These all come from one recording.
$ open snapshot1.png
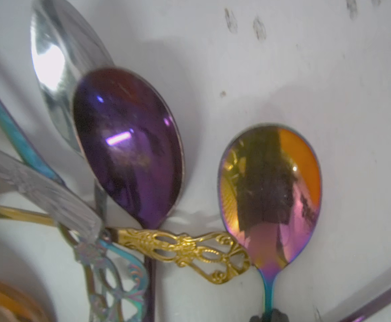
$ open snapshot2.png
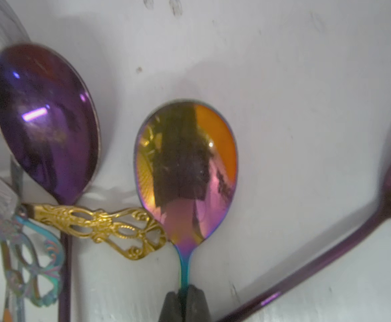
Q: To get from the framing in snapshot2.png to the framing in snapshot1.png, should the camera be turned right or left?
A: left
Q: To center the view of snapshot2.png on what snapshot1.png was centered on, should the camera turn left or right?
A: left
